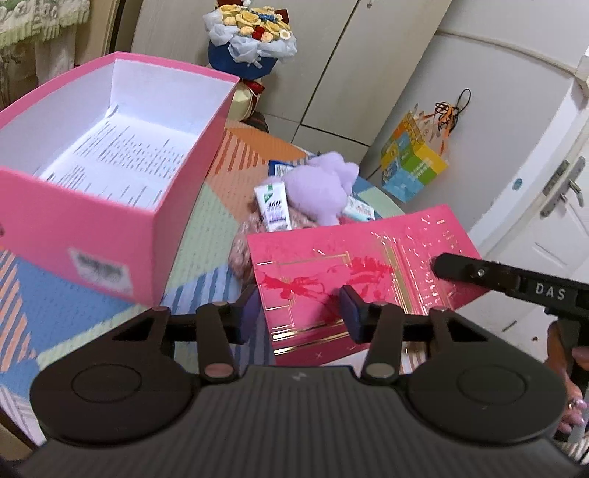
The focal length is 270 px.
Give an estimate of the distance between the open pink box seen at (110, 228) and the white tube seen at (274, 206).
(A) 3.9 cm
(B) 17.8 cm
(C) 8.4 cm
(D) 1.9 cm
B
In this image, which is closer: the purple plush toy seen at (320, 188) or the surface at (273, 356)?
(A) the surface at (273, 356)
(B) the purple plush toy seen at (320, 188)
A
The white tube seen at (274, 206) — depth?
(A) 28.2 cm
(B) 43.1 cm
A
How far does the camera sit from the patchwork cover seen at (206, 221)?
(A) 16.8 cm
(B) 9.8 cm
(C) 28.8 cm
C
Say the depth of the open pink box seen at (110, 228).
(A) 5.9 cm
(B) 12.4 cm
B
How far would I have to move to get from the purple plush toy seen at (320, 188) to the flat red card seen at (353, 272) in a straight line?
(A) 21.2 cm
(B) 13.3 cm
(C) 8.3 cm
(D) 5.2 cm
B
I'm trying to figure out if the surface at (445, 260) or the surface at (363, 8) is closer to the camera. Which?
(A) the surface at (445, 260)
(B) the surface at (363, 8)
A
